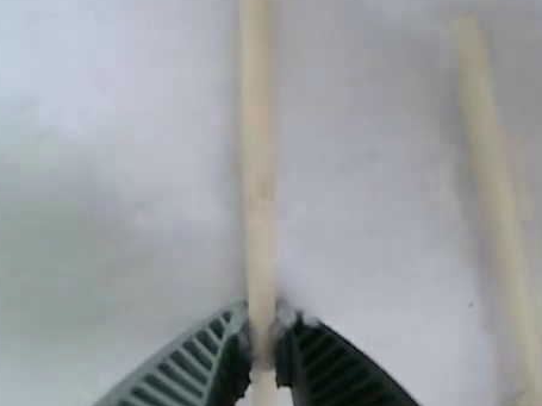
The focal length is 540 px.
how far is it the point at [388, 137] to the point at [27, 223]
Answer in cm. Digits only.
8
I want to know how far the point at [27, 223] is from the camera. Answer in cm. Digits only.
12
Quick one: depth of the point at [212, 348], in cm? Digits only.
12
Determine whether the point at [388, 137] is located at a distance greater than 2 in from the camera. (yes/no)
Yes.
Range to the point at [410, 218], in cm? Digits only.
13
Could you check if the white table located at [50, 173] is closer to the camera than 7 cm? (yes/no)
No.
